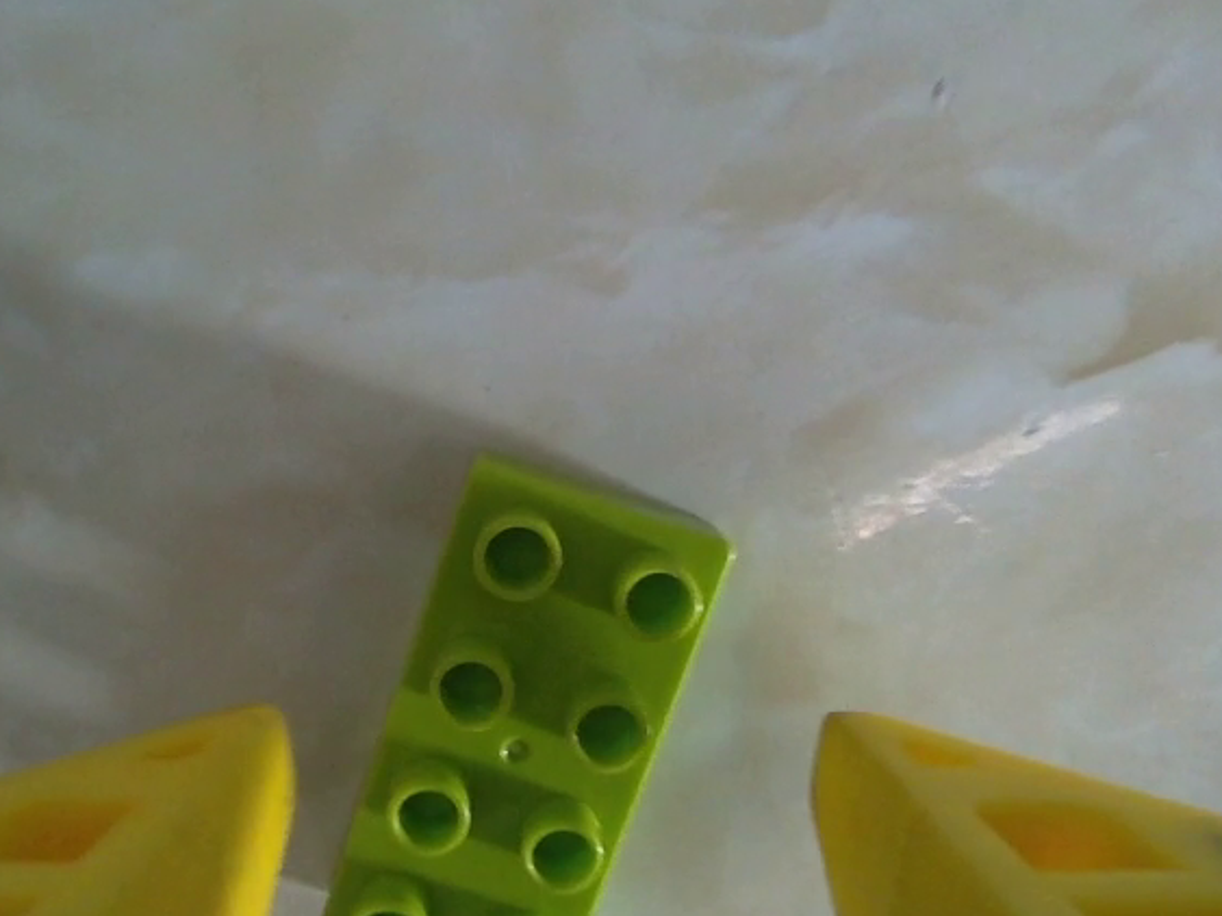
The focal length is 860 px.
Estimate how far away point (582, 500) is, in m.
0.10
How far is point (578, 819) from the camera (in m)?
0.10
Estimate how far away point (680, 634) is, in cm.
9.3
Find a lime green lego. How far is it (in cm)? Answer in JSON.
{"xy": [571, 598], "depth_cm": 9.6}
